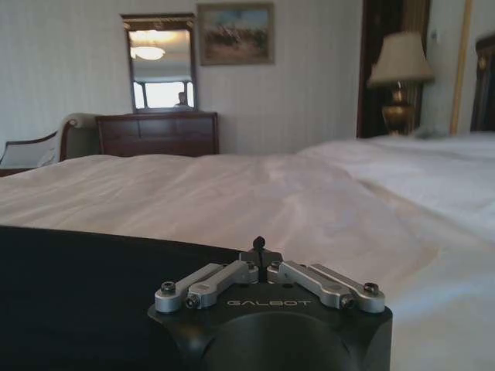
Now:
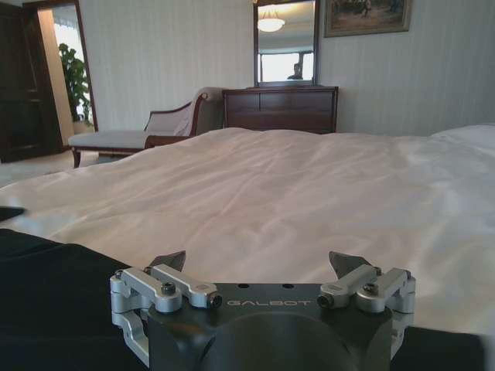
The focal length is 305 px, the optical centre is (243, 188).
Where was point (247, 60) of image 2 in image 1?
[123, 86]
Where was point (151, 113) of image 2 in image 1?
[7, 144]
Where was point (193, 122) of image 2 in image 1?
[61, 152]
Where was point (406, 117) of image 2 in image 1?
[281, 140]
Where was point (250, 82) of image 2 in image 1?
[128, 108]
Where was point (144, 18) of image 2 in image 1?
out of view
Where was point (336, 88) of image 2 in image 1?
[216, 114]
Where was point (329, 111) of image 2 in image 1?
[211, 136]
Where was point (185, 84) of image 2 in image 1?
[51, 111]
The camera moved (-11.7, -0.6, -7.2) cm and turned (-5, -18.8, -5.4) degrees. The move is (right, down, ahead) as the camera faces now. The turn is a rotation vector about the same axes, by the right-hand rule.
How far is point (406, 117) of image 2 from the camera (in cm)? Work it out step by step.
Same point in image 1: (281, 140)
Lens distortion: small
With the camera's turn undone = (281, 140) rotated by (5, 18.8, 5.4) degrees = (399, 115)
Parallax in x = 399 − 406 = -7 px, too small to triangulate
Estimated depth ≈ 313.1 cm
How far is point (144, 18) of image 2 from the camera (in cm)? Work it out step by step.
Same point in image 1: out of view, so can't triangulate
Estimated depth ≈ 364.1 cm
